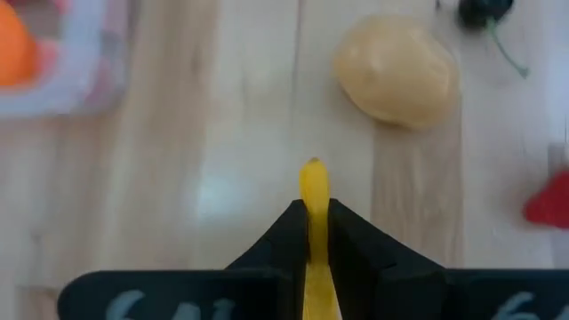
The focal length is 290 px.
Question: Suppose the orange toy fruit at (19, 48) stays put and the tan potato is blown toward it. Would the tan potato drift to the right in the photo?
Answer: no

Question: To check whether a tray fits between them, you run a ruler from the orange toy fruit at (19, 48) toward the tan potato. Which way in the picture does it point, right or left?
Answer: right

